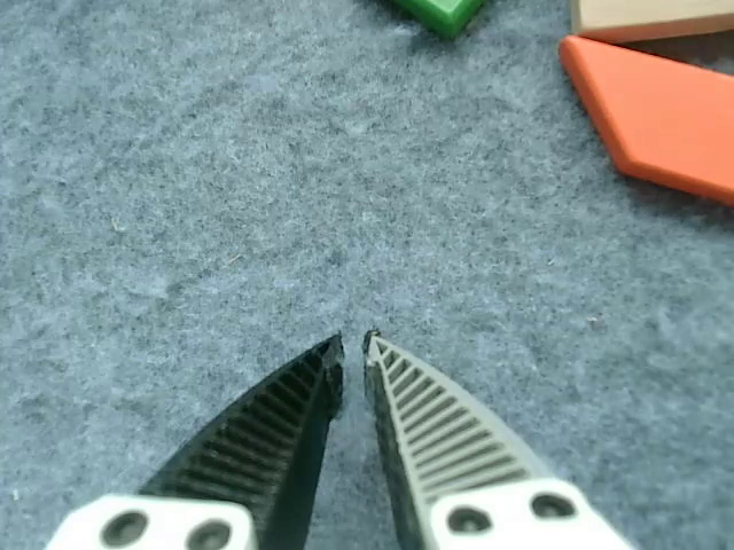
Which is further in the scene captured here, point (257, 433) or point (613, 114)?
point (613, 114)

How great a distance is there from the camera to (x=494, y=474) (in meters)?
0.082

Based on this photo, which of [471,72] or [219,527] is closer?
[219,527]

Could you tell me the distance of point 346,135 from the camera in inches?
5.31

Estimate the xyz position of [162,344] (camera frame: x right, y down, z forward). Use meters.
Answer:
(-0.056, 0.019, 0.142)

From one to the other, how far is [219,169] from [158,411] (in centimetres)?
6.8

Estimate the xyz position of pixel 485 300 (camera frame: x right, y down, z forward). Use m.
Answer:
(0.029, 0.006, 0.126)

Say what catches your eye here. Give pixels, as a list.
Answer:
- green square (443, 13)

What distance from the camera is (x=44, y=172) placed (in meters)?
0.152

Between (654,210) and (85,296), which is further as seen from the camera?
(85,296)

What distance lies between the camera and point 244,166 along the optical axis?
0.140 metres

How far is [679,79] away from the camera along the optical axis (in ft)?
0.370

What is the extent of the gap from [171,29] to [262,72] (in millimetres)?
31

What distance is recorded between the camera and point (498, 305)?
126mm

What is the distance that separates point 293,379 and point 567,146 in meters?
0.084

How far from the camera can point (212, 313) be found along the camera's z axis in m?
0.139

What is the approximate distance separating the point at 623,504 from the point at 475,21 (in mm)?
121

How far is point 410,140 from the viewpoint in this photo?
132 millimetres
